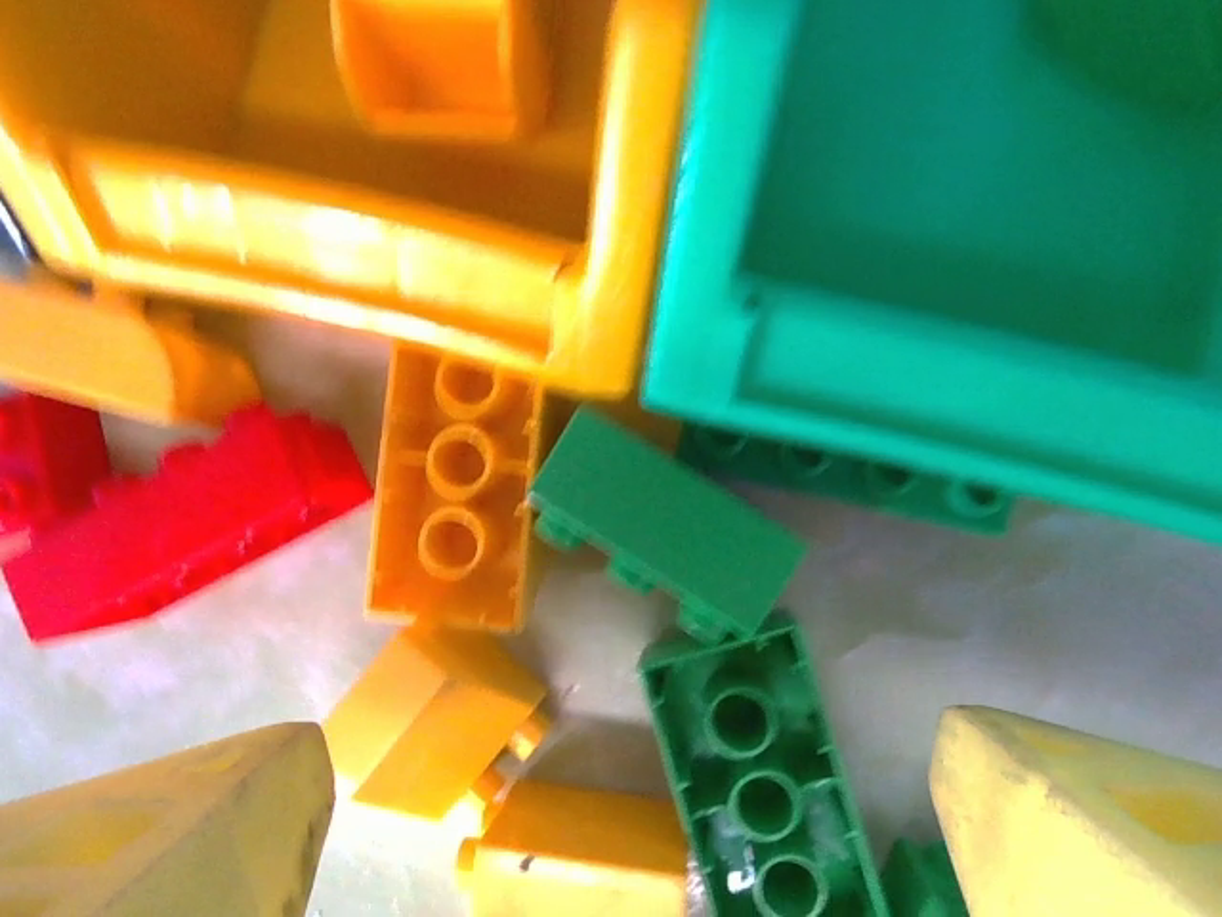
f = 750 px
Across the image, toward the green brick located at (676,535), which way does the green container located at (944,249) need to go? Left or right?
left
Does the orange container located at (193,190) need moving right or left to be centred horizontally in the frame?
right
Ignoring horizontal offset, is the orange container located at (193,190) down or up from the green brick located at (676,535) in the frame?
up
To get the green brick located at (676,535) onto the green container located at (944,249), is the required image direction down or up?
up
